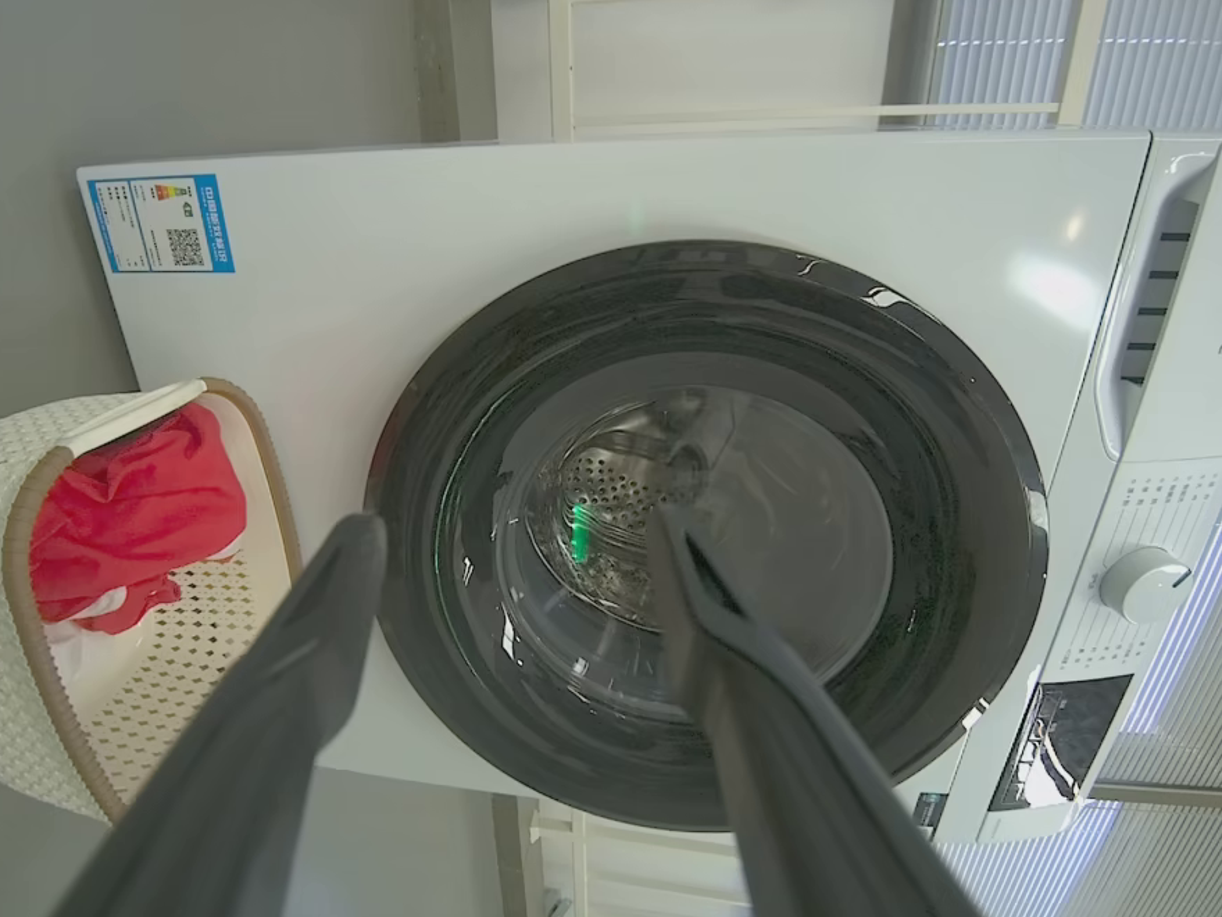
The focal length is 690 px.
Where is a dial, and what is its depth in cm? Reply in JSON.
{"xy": [1144, 582], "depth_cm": 43.1}
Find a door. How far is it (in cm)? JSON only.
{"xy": [954, 481], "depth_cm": 40.7}
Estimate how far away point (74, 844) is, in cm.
52.0
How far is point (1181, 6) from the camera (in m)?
0.825
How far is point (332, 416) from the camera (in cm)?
51.3
